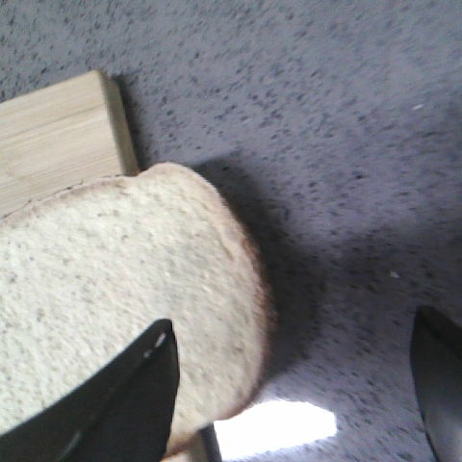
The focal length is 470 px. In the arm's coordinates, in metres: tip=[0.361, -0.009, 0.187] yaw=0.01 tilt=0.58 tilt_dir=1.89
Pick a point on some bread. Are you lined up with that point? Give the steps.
Bread: at (115, 254)
Where the gripper would land: (340, 333)
Error right in the image ≈ -0.080 m
Error up in the image ≈ 0.032 m
Image right, in the arm's axes = (cos(yaw), sin(yaw)) = (cos(0.01), sin(0.01)) = (1.000, 0.010)
Image up, in the arm's axes = (-sin(yaw), cos(yaw)) = (-0.010, 1.000)
Move = error right × image right + error up × image up = -0.080 × (1.000, 0.010) + 0.032 × (-0.010, 1.000) = (-0.080, 0.031) m
Target = tip + move = (0.361, -0.009) + (-0.080, 0.031) = (0.281, 0.022) m
Distance to move = √((-0.080)² + 0.031²) = 0.086 m
Lined up (within 0.02 m)? 0.086 ≥ 0.02, so no
